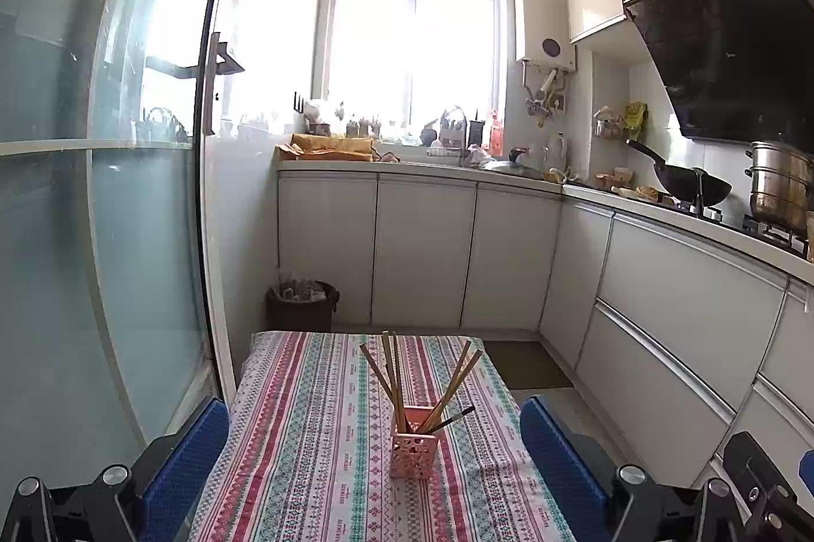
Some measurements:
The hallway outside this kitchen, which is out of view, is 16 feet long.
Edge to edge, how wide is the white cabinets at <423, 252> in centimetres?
Approximately 39.9 centimeters.

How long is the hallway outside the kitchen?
16 feet

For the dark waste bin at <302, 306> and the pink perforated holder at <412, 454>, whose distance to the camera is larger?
The dark waste bin.

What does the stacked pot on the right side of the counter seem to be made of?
It seems to be made of shiny metal, like stainless steel.

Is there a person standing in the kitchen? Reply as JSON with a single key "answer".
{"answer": "no"}

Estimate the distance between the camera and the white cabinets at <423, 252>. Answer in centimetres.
Approximately 147.7 centimeters.

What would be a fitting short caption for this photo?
Robot grippers at a kitchen table

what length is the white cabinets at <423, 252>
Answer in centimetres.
Approximately 61.5 centimeters.

